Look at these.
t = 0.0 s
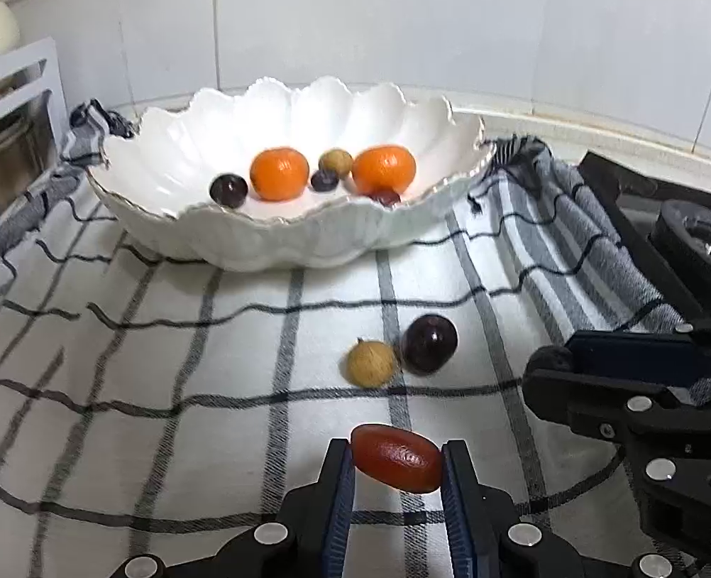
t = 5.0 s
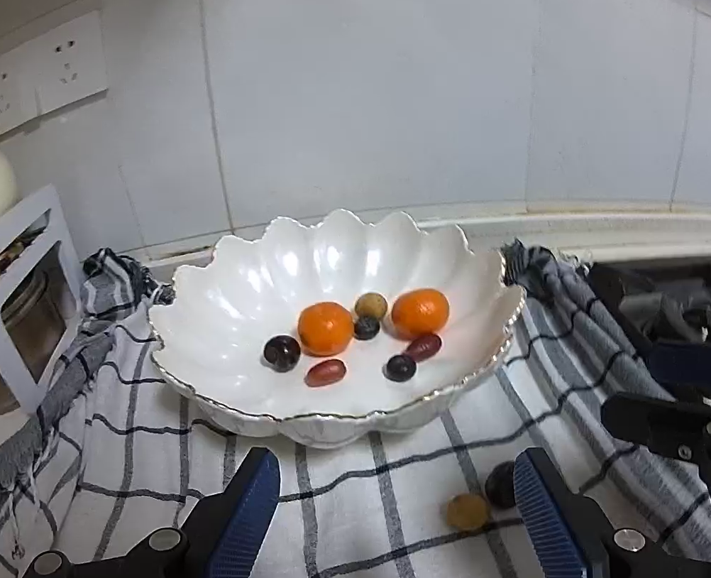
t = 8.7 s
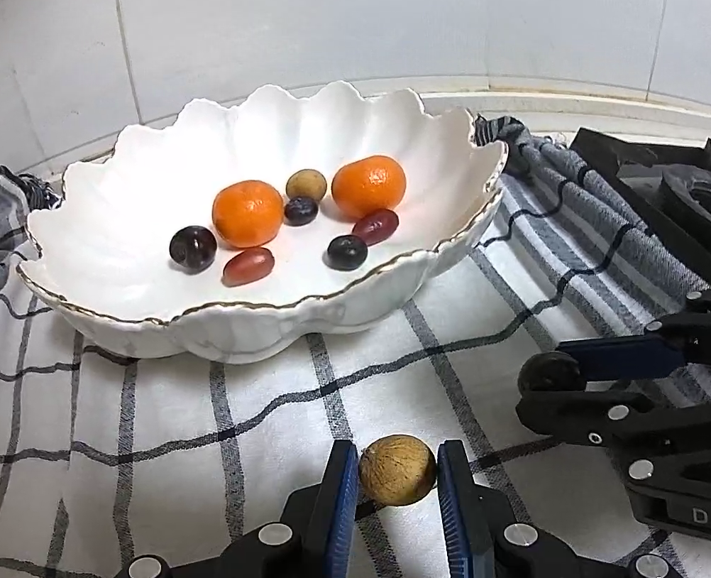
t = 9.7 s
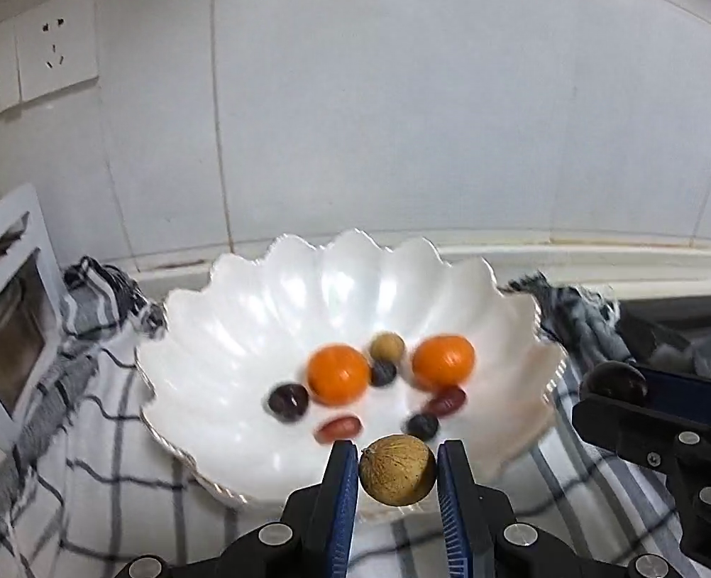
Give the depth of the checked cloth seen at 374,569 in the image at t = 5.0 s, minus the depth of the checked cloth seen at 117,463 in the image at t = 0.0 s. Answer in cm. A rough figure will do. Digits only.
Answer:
4
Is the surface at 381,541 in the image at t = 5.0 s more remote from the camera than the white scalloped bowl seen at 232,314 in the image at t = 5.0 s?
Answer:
no
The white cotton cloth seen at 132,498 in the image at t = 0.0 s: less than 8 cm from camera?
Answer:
no
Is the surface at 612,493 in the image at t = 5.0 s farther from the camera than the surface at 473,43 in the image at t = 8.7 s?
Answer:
no
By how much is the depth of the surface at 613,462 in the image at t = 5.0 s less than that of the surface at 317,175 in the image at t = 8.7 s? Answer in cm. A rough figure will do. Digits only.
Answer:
7
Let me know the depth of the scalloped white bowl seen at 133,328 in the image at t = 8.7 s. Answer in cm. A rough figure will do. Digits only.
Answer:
14
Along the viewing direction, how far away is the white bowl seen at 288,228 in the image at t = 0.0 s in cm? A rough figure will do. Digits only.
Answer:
20
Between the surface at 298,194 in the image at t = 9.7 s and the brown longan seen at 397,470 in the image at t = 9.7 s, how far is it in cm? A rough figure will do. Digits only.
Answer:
33
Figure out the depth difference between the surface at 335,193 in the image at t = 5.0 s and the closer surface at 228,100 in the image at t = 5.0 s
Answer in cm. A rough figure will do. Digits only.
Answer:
7
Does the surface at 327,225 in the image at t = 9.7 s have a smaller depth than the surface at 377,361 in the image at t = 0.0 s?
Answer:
no
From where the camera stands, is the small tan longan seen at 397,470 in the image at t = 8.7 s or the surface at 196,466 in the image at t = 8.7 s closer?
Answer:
small tan longan seen at 397,470 in the image at t = 8.7 s
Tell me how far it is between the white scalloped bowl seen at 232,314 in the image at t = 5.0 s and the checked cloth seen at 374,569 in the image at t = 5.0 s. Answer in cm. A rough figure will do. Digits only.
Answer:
25
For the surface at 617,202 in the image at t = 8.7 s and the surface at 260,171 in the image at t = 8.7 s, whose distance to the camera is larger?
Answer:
surface at 260,171 in the image at t = 8.7 s
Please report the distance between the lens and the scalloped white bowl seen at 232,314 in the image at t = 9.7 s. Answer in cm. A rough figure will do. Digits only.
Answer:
35
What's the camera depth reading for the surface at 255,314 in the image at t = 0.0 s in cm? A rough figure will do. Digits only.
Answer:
24
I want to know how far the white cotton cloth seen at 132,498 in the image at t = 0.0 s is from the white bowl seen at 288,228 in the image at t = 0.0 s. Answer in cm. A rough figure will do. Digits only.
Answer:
14
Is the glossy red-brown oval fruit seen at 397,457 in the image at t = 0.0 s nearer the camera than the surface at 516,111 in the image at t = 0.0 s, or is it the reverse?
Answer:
glossy red-brown oval fruit seen at 397,457 in the image at t = 0.0 s
